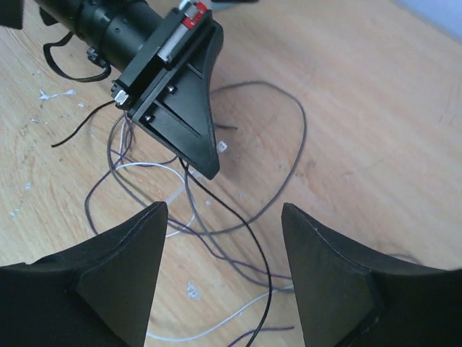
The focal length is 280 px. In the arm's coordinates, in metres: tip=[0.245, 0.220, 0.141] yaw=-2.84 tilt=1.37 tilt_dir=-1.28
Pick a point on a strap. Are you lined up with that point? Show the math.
Strap: pixel (108, 68)
Where the gripper would land if it went straight down: (216, 261)
Offset right in the image ≈ -0.100 m
Offset up in the image ≈ 0.141 m
Image right, in the arm's axes = (cos(yaw), sin(yaw)) = (cos(-2.84), sin(-2.84)) = (-0.955, -0.297)
Image up, in the arm's axes = (-sin(yaw), cos(yaw)) = (0.297, -0.955)
Move = offset right × image right + offset up × image up = -0.100 × (-0.955, -0.297) + 0.141 × (0.297, -0.955) = (0.137, -0.105) m
New position = tip + move = (0.245, 0.220) + (0.137, -0.105) = (0.382, 0.115) m
Distance to move = √(0.137² + (-0.105)²) = 0.173 m
Lined up (within 0.02 m)? 0.173 ≥ 0.02, so no
